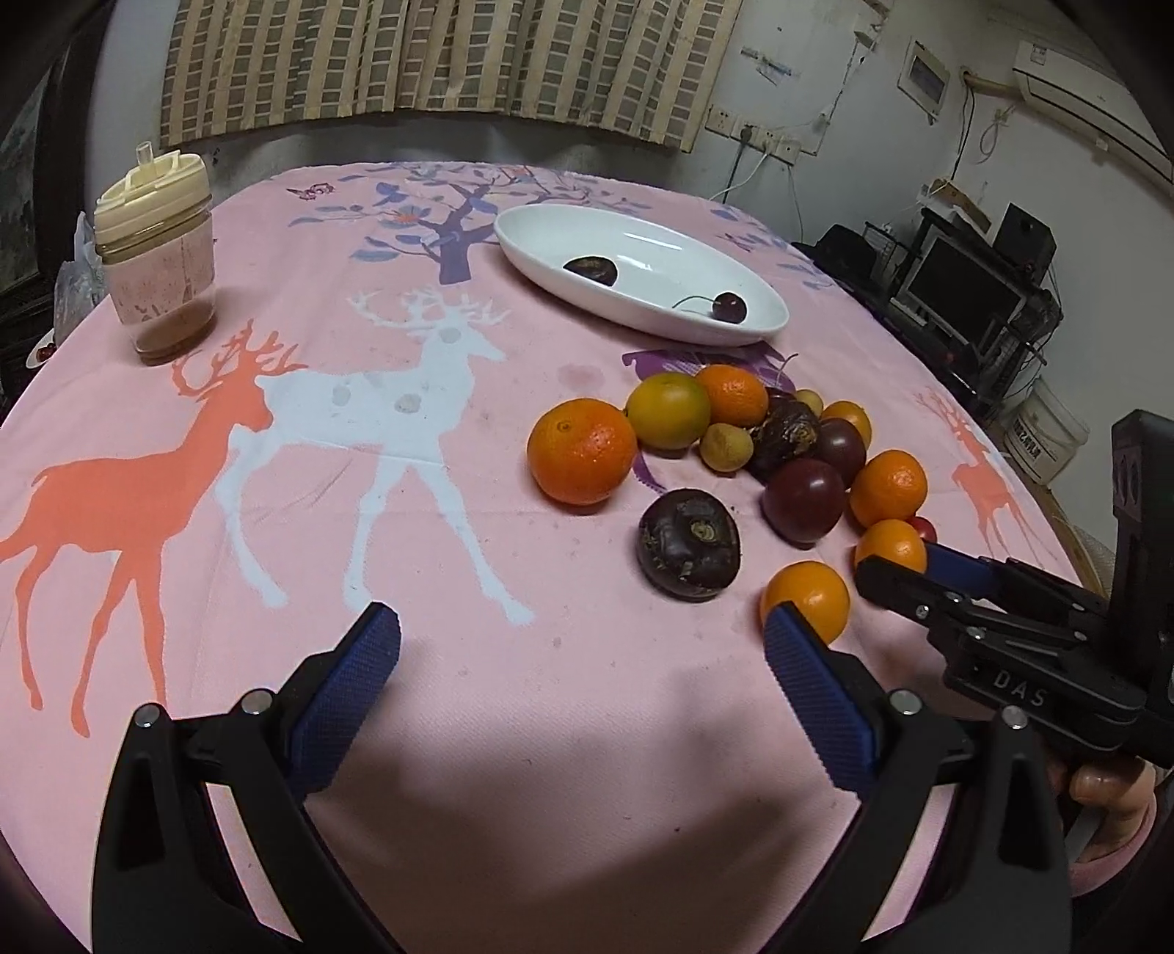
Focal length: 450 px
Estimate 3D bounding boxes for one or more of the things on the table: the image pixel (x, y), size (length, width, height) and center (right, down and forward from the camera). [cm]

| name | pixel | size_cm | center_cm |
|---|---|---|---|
| orange fruit | [580, 450] | [3.6, 3.4, 3.1] | [-0.3, -0.6, 17.6] |

